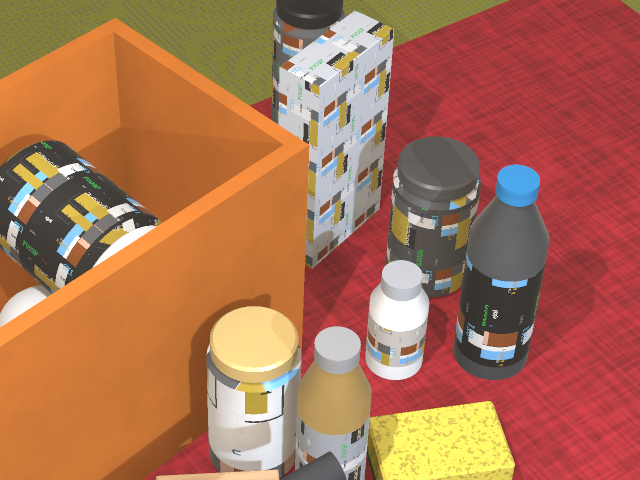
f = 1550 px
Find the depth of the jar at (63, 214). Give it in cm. The camera is 105.5 cm from the jar at (63, 214).
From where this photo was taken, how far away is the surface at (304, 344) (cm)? Estimated at 121.6 cm.
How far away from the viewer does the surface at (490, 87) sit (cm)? Estimated at 145.6 cm.
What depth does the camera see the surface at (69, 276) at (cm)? Around 104.6 cm.
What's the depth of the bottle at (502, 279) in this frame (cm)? 111.9 cm from the camera.
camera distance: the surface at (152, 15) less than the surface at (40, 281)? No
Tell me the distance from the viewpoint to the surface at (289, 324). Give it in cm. Looks like 105.7 cm.
